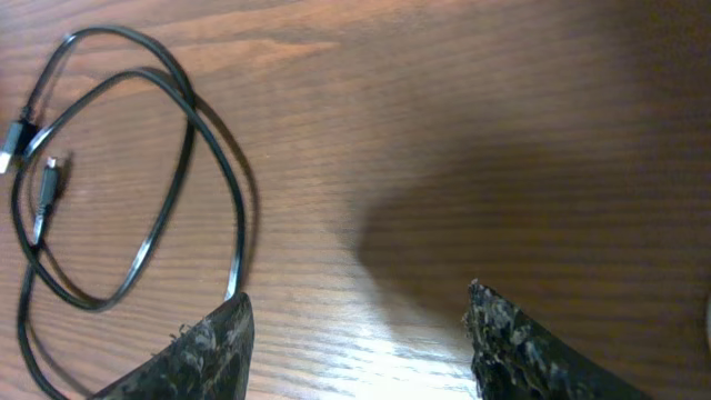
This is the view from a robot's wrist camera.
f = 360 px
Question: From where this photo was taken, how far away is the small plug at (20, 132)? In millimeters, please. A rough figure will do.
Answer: 221 mm.

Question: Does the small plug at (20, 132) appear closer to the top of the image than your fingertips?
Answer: Yes.

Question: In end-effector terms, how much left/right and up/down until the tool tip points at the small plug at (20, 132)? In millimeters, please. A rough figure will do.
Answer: Left 206 mm; up 16 mm.

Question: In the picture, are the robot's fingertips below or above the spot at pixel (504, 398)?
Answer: Above.

